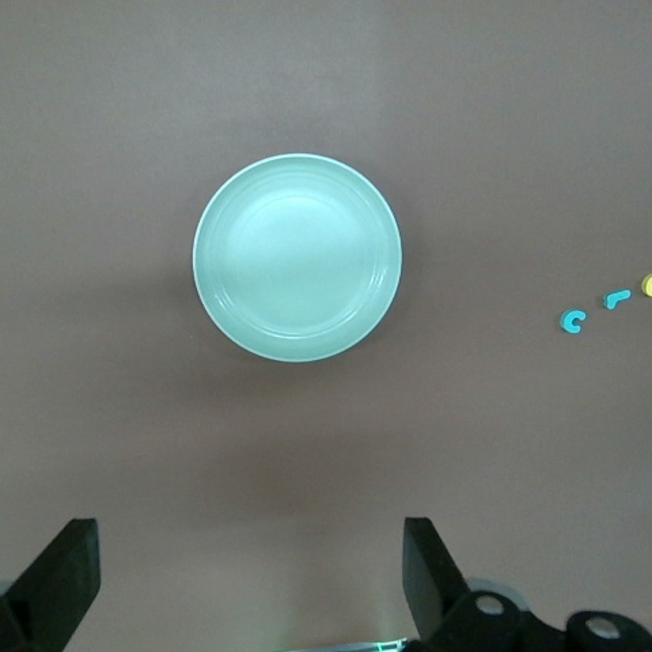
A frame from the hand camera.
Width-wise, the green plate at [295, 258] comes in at 7.7 in.
